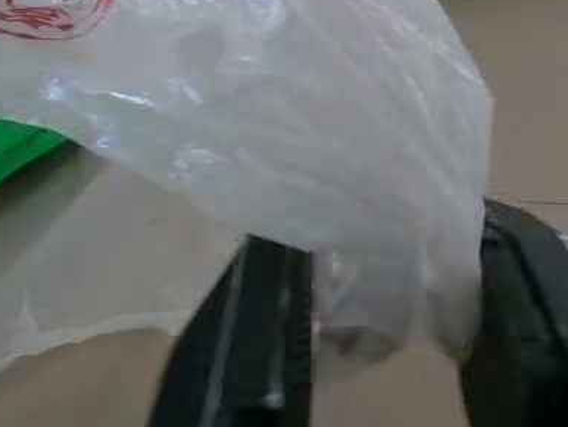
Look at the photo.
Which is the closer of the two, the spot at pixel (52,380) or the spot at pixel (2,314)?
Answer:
the spot at pixel (52,380)
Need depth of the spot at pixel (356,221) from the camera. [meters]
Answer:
around 0.070 m
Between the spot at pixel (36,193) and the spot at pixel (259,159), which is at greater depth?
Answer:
the spot at pixel (36,193)
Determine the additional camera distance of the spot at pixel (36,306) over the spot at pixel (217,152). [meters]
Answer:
around 0.096 m
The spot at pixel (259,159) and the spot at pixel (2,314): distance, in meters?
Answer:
around 0.131 m
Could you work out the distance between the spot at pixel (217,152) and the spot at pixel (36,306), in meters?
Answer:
around 0.119 m
